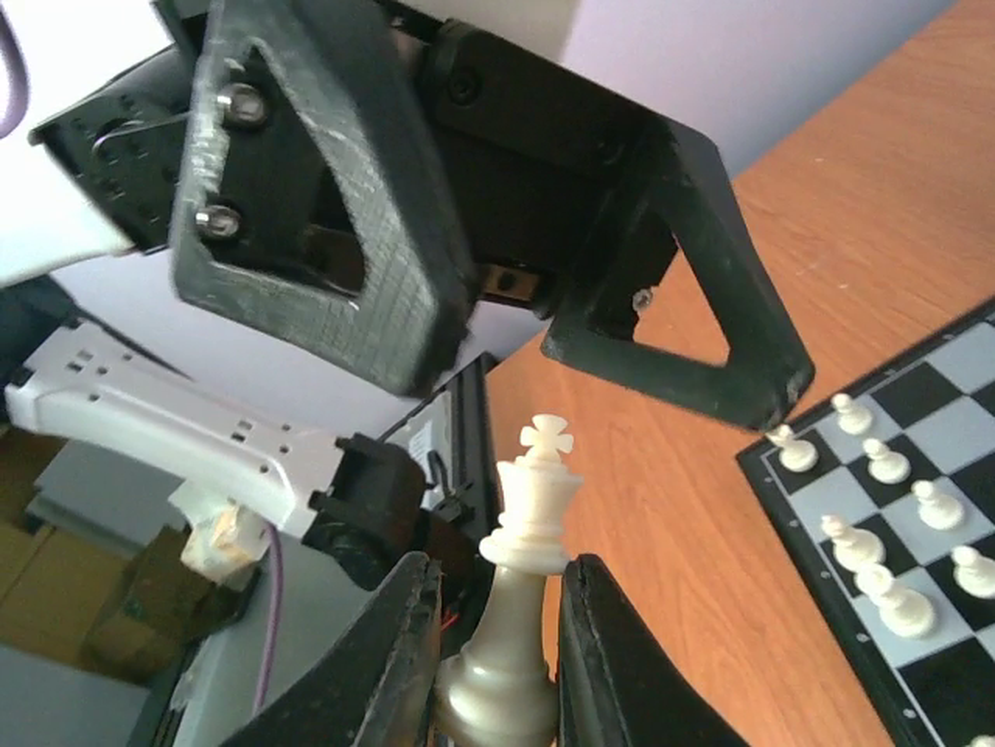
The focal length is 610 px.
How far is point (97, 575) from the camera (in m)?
2.78
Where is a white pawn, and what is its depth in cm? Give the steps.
Position in the image: (907, 613)
Endpoints: (881, 619), (905, 586)
Size in the image = √((905 - 881)² + (619 - 586)²) = 41 px
Real size ≈ 1.7 cm
Depth = focal length × real size / size in the image = 610 × 1.7 / 41 = 25.3 cm
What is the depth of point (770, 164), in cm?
55.2
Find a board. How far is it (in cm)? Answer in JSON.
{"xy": [930, 397], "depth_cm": 29.8}
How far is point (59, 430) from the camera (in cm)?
37.1
